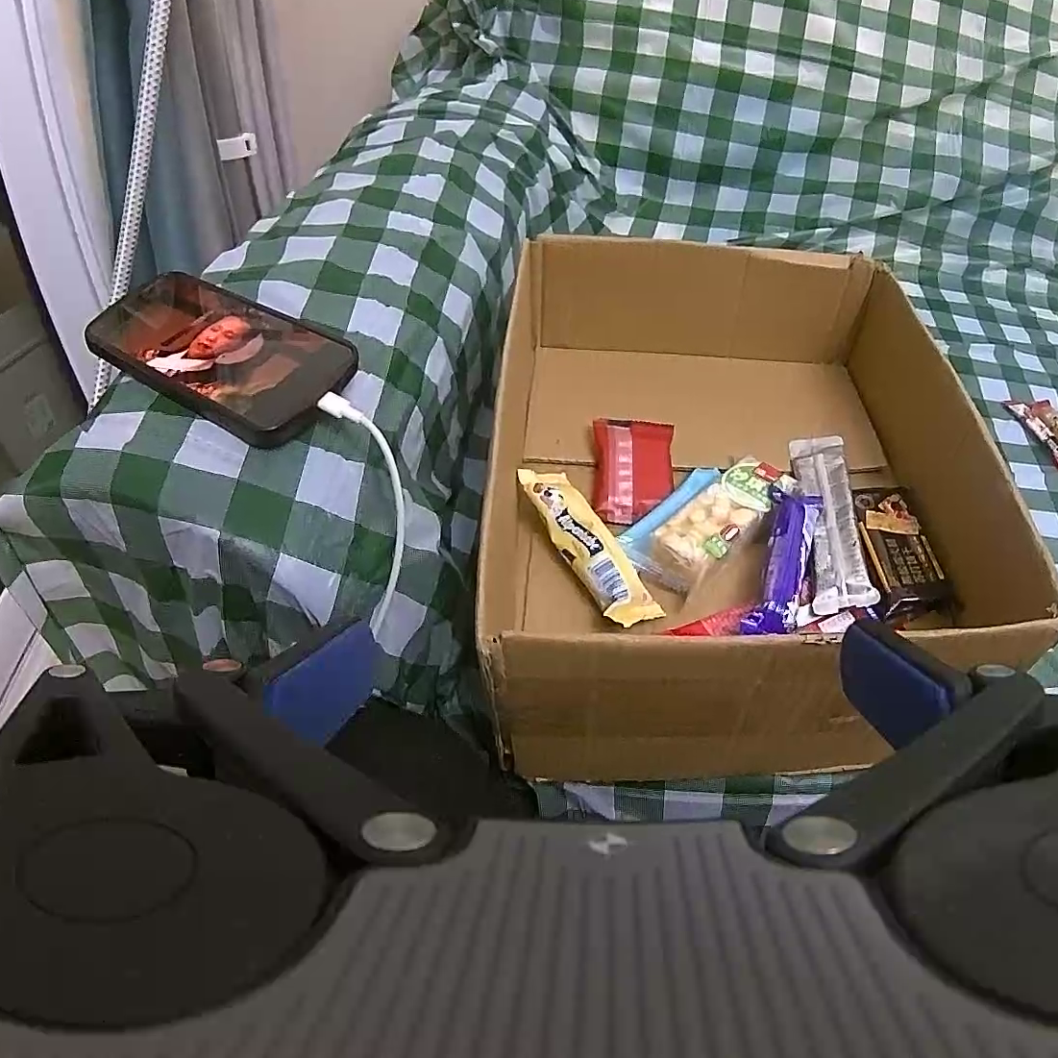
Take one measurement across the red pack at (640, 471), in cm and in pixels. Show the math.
Actual span ≈ 5.2 cm
Endpoints: (595, 471), (673, 471)
Apparent span = 673 - 595 = 78 px
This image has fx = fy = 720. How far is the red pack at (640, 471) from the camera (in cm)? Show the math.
Depth = focal length * actual span / apparent span = 720 * 5.2 / 78 = 48.0 cm
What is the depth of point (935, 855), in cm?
5.2
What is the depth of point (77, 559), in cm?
29.8
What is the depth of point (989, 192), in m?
0.723
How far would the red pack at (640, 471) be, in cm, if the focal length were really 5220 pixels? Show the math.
Depth = focal length * actual span / apparent span = 5220 * 5.2 / 78 = 348.0 cm
